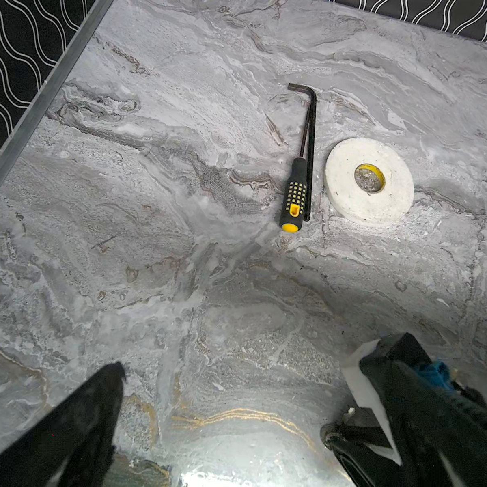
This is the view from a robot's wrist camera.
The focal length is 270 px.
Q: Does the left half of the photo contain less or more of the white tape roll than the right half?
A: less
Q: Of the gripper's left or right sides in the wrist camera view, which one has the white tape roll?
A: right
